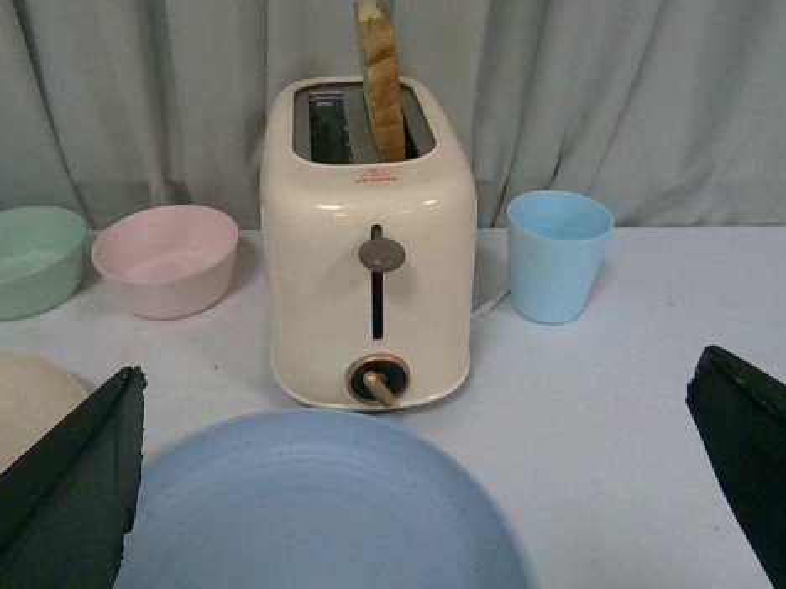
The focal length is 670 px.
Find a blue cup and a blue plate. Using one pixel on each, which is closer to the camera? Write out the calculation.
Blue cup: pixel (561, 267), depth ≈ 48.1 cm
Blue plate: pixel (296, 510), depth ≈ 36.9 cm
Comparison: 36.9 < 48.1
Closer to the camera: blue plate
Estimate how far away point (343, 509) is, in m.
0.37
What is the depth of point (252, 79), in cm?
55.1
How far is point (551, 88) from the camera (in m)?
0.54
